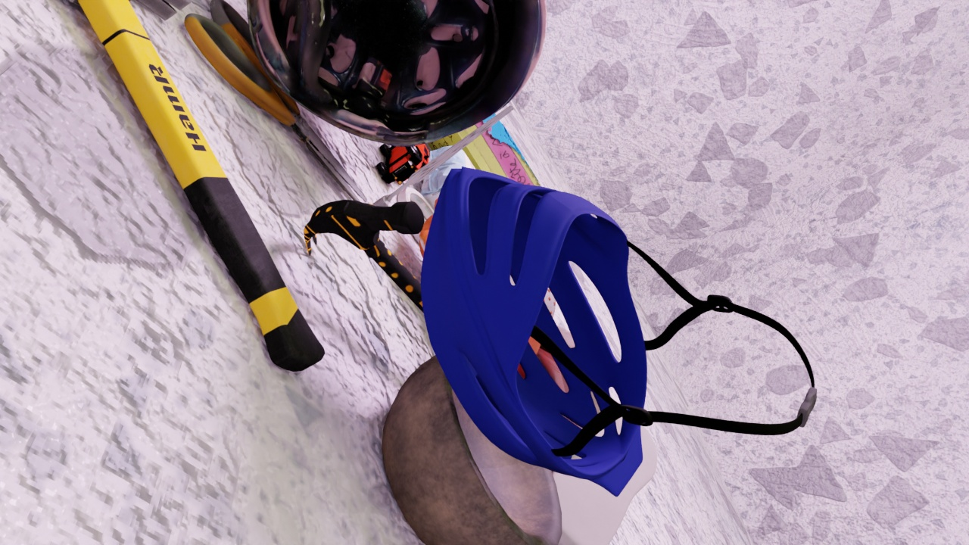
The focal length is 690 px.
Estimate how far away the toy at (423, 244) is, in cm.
73.6
